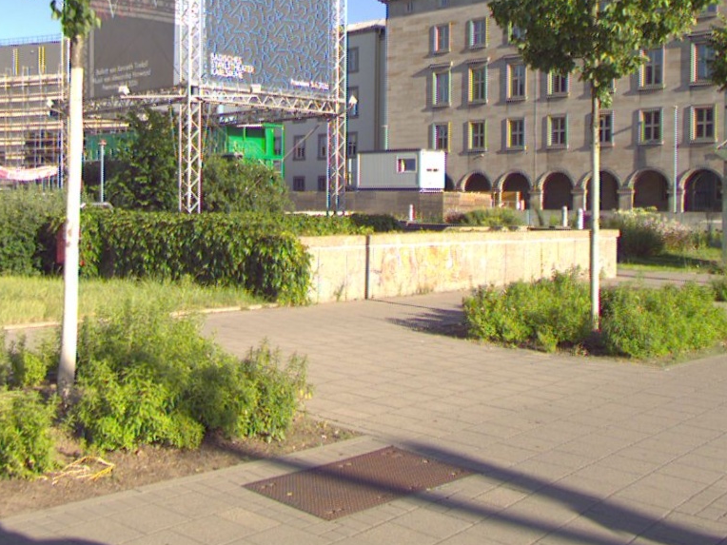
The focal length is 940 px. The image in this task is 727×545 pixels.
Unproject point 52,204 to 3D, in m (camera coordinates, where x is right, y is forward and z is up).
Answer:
(-5.80, 17.02, 1.20)

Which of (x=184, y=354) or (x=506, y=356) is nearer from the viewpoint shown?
(x=184, y=354)

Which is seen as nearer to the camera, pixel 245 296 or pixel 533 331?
pixel 533 331

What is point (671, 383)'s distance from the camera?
8320mm

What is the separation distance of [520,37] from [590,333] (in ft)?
10.9

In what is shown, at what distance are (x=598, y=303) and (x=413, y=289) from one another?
4019mm

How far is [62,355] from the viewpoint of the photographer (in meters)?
6.94

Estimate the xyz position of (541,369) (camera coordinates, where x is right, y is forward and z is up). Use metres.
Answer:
(1.49, 8.66, -0.80)

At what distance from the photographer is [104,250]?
1560cm

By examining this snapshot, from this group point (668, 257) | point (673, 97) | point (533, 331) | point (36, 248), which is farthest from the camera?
point (673, 97)

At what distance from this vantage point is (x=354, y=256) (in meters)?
14.0

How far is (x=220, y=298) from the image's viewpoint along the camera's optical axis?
40.5 ft

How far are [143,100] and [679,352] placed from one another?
14401 mm

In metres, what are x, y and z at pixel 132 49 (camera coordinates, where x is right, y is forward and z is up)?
(-5.33, 21.22, 4.98)

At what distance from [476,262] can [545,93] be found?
207 feet

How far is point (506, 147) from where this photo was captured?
79.2 meters

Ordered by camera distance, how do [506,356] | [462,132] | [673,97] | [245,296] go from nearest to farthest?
[506,356] → [245,296] → [673,97] → [462,132]

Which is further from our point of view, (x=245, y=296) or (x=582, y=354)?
(x=245, y=296)

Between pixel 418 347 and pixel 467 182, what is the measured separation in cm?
7335

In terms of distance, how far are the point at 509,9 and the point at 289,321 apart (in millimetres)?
4795

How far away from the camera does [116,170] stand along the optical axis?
22.9 m

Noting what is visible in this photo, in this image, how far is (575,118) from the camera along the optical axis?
247 feet

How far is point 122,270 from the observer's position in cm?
1526
